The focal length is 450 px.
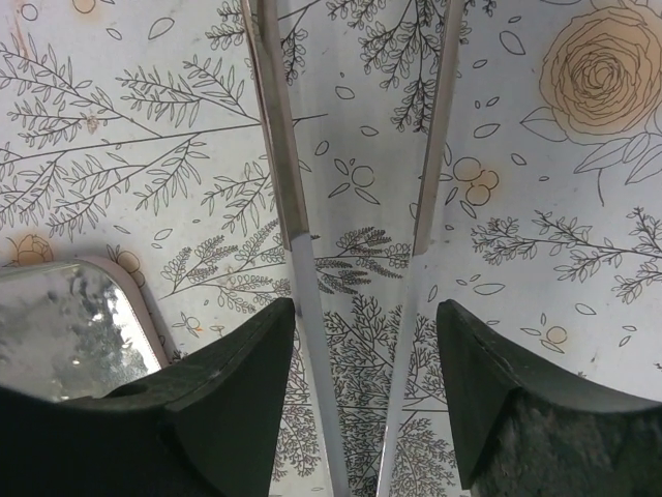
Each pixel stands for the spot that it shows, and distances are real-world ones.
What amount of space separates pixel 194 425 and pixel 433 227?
0.114 meters

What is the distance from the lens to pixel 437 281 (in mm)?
166

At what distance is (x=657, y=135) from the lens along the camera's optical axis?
0.136 meters

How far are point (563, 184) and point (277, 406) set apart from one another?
0.382ft

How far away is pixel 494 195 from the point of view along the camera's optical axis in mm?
153

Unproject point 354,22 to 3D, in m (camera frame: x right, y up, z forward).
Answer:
(0.008, 0.074, 0.147)

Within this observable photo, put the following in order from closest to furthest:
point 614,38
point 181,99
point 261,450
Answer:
1. point 261,450
2. point 614,38
3. point 181,99

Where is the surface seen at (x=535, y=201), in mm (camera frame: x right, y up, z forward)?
(71, 16, 150)

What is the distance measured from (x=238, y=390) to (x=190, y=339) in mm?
117

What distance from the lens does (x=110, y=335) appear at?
0.202 meters

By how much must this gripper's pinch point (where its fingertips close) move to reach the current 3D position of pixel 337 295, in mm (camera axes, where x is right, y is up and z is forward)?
(-9, 1, 28)

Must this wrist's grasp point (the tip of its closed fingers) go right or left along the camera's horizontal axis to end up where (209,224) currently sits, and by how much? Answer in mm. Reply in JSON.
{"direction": "left", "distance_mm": 59}

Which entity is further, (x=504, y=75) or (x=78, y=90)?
(x=78, y=90)

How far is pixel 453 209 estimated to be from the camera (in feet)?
0.515

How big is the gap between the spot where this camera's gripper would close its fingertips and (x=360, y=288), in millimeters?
25

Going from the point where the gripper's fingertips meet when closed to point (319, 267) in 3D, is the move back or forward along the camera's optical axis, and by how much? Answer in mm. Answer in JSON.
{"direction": "forward", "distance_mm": 26}

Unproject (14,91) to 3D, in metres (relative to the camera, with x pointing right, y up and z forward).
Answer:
(-0.120, 0.060, 0.181)

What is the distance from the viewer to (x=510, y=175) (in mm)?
150

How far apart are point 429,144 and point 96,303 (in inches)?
6.04

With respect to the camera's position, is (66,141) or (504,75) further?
(66,141)

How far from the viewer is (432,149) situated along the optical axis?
6.00 inches

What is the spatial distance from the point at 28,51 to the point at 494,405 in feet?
0.651

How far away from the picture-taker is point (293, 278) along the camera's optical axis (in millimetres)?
176

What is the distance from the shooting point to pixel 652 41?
129 mm

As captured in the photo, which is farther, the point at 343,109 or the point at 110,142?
the point at 110,142

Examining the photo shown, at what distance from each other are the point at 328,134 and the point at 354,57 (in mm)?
27

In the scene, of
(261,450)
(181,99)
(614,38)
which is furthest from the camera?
(181,99)
